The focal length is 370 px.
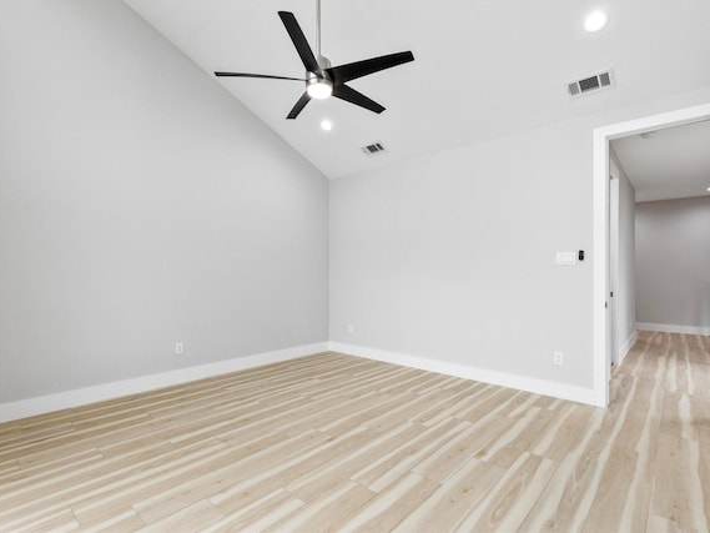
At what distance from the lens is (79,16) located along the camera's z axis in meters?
3.50

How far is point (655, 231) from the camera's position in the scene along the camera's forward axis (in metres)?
7.33

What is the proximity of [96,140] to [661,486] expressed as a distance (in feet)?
16.3

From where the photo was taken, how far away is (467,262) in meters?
4.14

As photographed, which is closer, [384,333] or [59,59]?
[59,59]

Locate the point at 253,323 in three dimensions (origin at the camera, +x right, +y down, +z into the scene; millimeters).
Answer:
(-1260, 722, 4762)

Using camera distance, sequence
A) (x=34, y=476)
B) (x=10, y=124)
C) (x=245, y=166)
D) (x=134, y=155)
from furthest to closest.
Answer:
1. (x=245, y=166)
2. (x=134, y=155)
3. (x=10, y=124)
4. (x=34, y=476)

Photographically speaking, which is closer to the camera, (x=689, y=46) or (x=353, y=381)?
(x=689, y=46)

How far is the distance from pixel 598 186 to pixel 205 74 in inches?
169

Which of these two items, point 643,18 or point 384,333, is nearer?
point 643,18

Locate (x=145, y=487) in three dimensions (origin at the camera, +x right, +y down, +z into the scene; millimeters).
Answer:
(-1148, 1216, 2112)

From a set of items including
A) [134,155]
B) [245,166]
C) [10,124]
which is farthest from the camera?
[245,166]

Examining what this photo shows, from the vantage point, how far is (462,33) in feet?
9.88

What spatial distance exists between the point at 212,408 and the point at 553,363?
3147 mm

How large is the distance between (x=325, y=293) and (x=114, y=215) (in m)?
2.86

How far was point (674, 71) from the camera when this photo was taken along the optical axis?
272 centimetres

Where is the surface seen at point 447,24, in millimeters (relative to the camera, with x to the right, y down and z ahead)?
(748, -1948, 2987)

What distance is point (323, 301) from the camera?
5646 millimetres

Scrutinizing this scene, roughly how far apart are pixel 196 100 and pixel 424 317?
143 inches

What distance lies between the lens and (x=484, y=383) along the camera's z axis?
391 cm

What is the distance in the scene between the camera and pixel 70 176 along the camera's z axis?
343 cm

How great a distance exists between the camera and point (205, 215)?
170 inches

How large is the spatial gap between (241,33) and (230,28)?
0.11m
